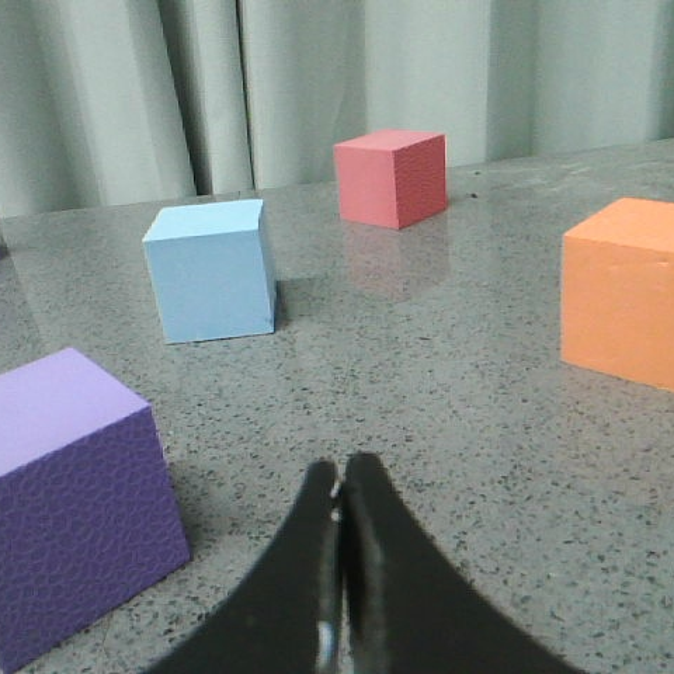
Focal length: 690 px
For alignment with the smooth blue block, would you move the gripper left or right?
left
sideways offset the purple cube vs gripper
Measure in inches.
left: 3.3 inches
What is the forward (approach-axis) distance from the jaw tips to the purple cube (inches)?
2.4 inches
